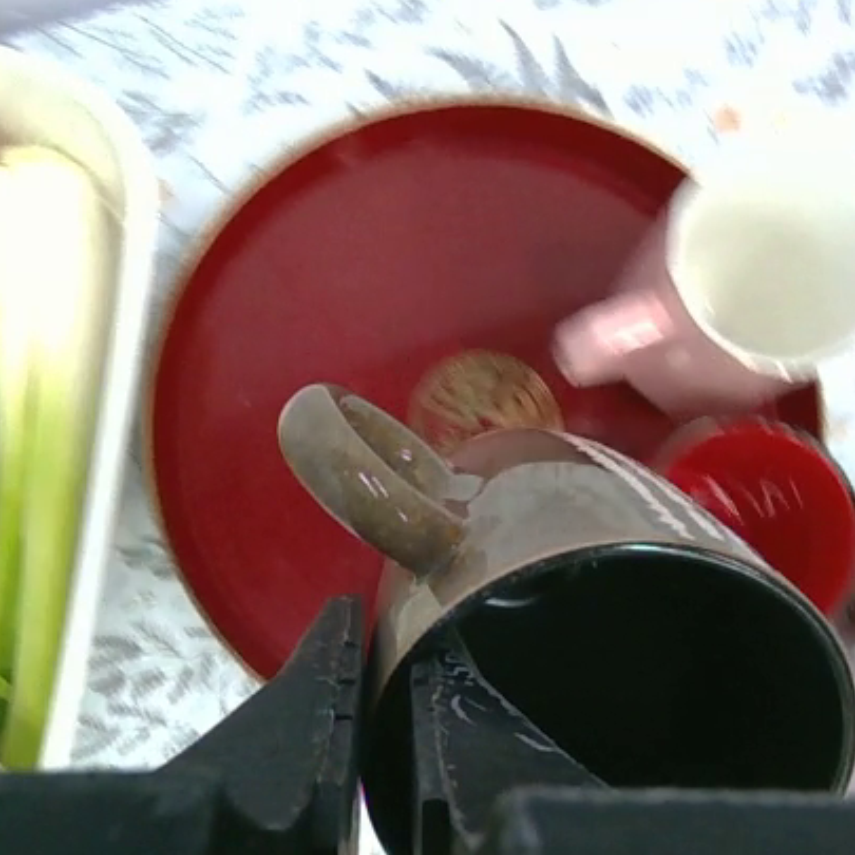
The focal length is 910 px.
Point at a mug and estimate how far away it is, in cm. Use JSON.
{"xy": [765, 260], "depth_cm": 32.0}
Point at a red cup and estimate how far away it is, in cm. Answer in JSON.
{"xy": [752, 469], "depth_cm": 34.6}
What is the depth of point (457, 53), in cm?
44.3
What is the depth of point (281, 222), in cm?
42.3
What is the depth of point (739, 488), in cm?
34.7
